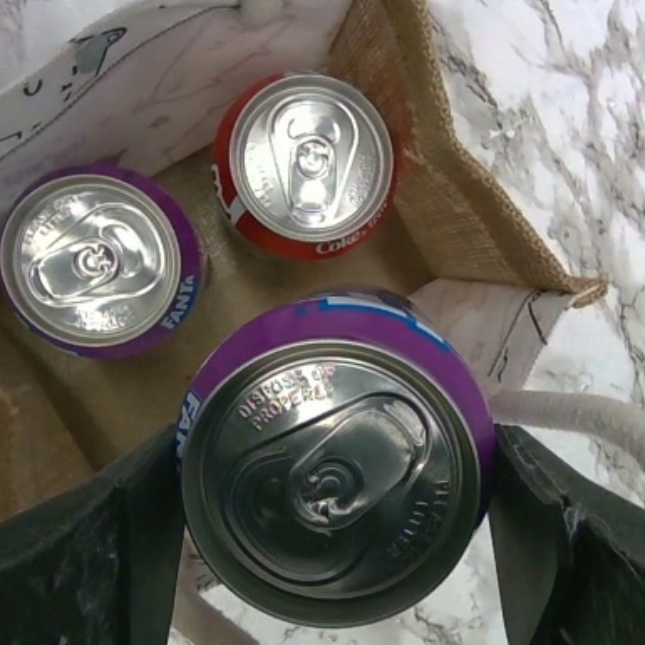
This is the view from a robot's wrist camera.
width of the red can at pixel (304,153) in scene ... 5.9 centimetres.
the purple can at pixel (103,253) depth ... 20.7 centimetres.
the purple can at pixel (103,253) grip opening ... 6.1 centimetres.
